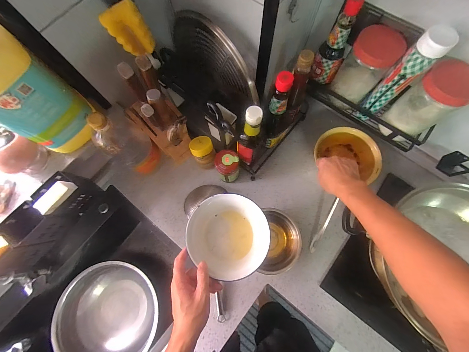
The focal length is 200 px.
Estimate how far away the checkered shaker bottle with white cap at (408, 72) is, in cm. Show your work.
Edges: (364, 108), (452, 27)
Physical span ≈ 26.9 cm
Apparent span = √((452 − 364)² + (108 − 27)²) = 120 px
Distance = focal length × physical span ÷ apparent span = 200 × 26.9 ÷ 120 = 44.8 cm
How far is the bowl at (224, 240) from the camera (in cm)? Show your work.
Edges: (227, 193), (227, 281)
Physical span ≈ 19.9 cm
Apparent span = 281 − 193 = 88 px
Distance = focal length × physical span ÷ apparent span = 200 × 19.9 ÷ 88 = 45.2 cm
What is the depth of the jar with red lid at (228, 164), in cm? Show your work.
Edges: (226, 149), (226, 182)
Physical span ≈ 9.7 cm
Apparent span = 182 − 149 = 33 px
Distance = focal length × physical span ÷ apparent span = 200 × 9.7 ÷ 33 = 58.8 cm
